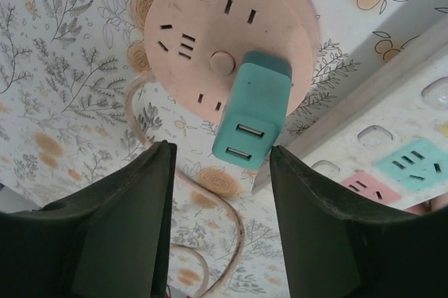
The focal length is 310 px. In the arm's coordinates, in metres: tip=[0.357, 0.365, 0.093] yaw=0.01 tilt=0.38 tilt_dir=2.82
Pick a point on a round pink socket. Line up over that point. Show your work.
Round pink socket: at (197, 17)
Where the gripper would land: (220, 148)
Error right in the picture ≈ -0.032 m
Error up in the picture ≈ 0.039 m
Picture right, in the arm's axes = (cos(yaw), sin(yaw)) = (cos(0.01), sin(0.01)) = (1.000, 0.010)
Picture up, in the arm's axes = (-sin(yaw), cos(yaw)) = (-0.010, 1.000)
Move = error right × picture right + error up × picture up = -0.032 × (1.000, 0.010) + 0.039 × (-0.010, 1.000) = (-0.032, 0.039) m
Goal = tip + move = (0.357, 0.365) + (-0.032, 0.039) = (0.325, 0.404) m
Distance to move = √((-0.032)² + 0.039²) = 0.050 m
Lined up to begin with (within 0.02 m)? 0.050 ≥ 0.02, so no
